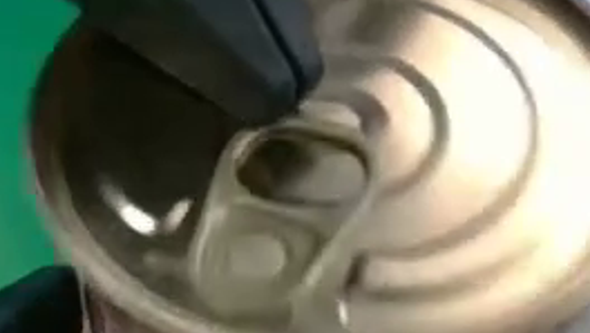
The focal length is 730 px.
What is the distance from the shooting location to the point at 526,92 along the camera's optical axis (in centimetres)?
11.3

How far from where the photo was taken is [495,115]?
11.1 centimetres

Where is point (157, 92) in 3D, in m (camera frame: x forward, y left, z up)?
(0.116, 0.022, 0.012)

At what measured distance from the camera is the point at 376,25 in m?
0.124

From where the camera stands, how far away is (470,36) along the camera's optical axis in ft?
0.396

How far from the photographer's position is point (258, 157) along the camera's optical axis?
0.112 m

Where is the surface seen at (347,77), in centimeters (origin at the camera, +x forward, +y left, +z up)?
(11.8, -0.8, 1.4)

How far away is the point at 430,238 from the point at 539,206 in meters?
0.016

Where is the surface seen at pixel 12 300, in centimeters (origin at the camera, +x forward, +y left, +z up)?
(9.0, 3.6, -1.7)

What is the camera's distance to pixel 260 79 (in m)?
0.106

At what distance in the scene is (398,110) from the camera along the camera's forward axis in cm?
11.3

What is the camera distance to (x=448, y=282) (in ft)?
0.313

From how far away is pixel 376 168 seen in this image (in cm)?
10.7

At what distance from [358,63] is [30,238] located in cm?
31.9
